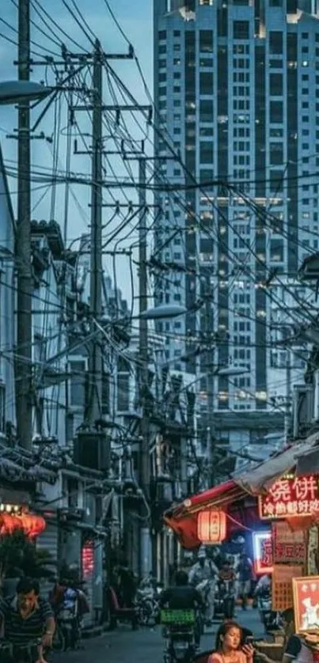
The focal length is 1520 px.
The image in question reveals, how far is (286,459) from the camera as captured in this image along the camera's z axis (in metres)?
16.8

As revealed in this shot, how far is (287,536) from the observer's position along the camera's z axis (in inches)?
833

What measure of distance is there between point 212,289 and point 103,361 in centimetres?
450

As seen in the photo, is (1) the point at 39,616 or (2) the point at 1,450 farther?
(2) the point at 1,450

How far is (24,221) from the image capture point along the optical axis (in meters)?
30.3

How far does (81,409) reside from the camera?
52000mm

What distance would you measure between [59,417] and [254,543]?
23647 mm

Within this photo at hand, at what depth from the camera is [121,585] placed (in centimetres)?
4484

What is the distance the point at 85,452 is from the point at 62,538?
252cm

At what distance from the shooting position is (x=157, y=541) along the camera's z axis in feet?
237

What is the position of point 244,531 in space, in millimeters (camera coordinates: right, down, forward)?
(1406, 3288, 25078)

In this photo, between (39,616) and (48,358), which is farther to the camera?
(48,358)

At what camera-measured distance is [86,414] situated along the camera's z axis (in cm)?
4391

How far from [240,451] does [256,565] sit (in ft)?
153

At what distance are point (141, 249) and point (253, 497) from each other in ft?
92.0

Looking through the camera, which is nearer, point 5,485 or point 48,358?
point 5,485

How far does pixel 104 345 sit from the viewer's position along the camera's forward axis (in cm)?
4856

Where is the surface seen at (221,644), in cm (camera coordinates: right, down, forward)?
(61, 308, 1498)

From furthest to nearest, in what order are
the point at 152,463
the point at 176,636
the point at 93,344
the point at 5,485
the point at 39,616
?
the point at 152,463
the point at 93,344
the point at 5,485
the point at 176,636
the point at 39,616

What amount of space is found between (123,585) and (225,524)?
74.2ft

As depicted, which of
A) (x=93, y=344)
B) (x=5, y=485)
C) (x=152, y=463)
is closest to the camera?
(x=5, y=485)

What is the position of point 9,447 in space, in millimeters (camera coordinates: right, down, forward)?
(-3143, 2424, 31859)

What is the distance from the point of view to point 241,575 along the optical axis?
64.0 m
